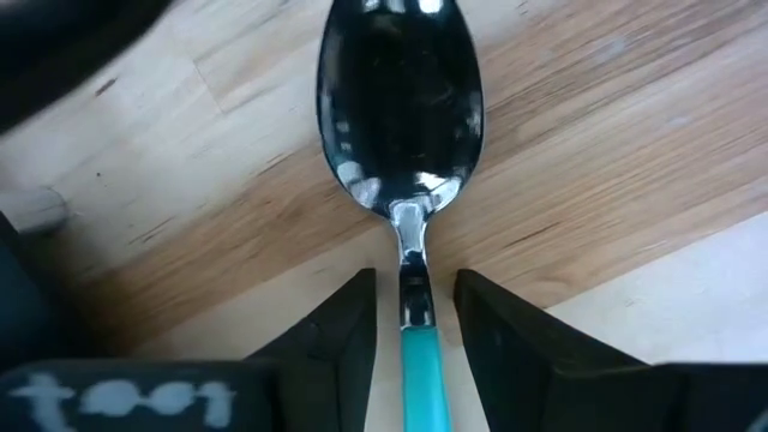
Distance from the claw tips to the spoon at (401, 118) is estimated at 4.7 cm.
